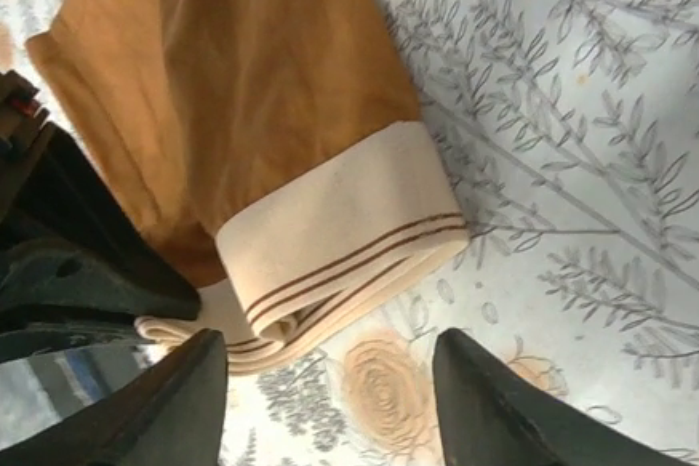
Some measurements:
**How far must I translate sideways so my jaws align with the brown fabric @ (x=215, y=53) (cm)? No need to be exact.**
left by 4

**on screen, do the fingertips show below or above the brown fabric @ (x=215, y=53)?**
below

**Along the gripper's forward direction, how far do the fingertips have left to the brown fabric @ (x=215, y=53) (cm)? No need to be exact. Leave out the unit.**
11

